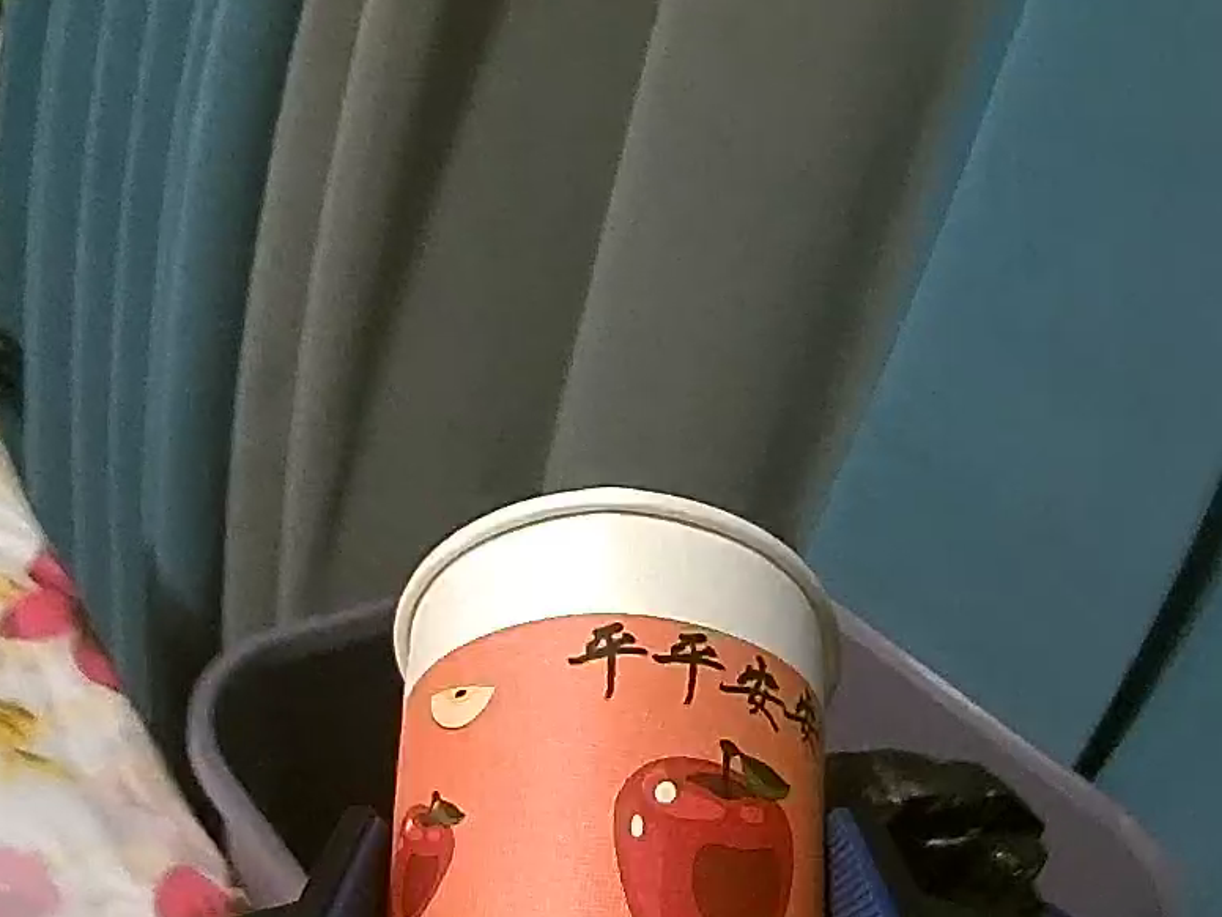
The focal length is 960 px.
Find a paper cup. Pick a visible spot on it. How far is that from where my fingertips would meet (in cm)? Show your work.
Where the fingertips would meet: pixel (610, 842), depth: about 13.1 cm
Paper cup: pixel (616, 664), depth: about 10.5 cm
Ahead = object depth - fingertip depth = 10.5 - 13.1 = -2.6 cm
Right of the fingertips: about 0.1 cm
Down from the fingertips: about -2.7 cm
Straight-line distance = sqrt(ahead^2 + right^2 + down^2) = sqrt((-2.6)^2 + 0.1^2 + (-2.7)^2) = 3.7 cm
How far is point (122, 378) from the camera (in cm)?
66.0
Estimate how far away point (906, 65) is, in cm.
28.7
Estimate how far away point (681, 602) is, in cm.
11.1
